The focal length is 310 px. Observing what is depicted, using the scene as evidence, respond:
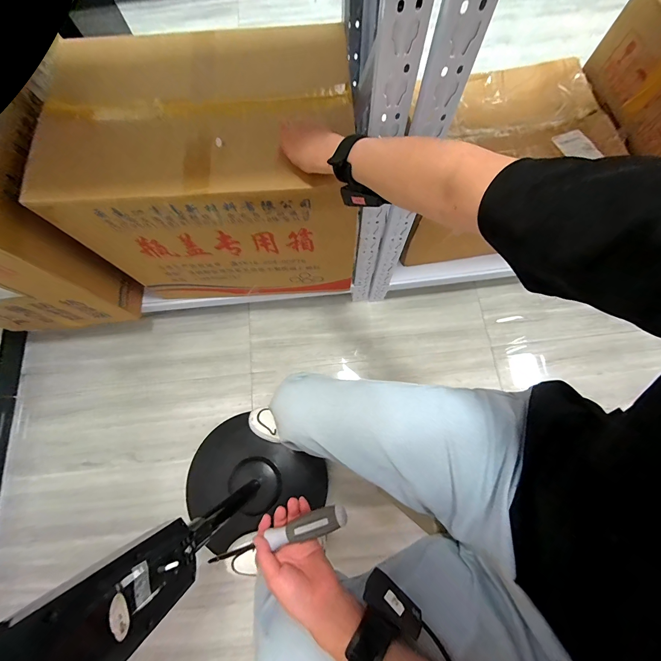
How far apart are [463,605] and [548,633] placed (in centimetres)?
8.7

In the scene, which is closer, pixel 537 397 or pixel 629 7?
pixel 537 397

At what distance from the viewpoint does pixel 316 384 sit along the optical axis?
0.475m

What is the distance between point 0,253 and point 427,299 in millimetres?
1087

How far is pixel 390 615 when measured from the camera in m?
0.362

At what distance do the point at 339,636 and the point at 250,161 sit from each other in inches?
26.65

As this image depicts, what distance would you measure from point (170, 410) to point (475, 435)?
93.9 centimetres

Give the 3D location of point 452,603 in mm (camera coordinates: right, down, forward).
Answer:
(150, 335, 381)

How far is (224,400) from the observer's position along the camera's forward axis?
3.332 ft

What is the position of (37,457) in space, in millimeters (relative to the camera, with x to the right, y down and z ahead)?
(-933, 405, 990)

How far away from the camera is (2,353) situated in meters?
1.045

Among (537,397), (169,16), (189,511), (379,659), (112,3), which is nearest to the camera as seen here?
(379,659)

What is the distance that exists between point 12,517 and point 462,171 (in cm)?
144.2

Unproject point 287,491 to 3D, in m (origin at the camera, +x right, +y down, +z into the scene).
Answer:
(-0.126, 0.467, 0.900)

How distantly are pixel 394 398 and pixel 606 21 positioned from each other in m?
2.237

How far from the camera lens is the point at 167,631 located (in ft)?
2.859

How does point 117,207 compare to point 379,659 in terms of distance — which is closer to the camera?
point 379,659

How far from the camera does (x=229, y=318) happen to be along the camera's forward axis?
43.39 inches

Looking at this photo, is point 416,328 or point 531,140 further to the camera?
point 416,328

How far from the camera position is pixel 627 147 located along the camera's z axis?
0.676 m

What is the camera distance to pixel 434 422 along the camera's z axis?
1.455ft

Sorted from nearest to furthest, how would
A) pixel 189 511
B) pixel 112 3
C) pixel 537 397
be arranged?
pixel 537 397 < pixel 189 511 < pixel 112 3

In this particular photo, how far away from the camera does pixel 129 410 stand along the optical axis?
1027mm
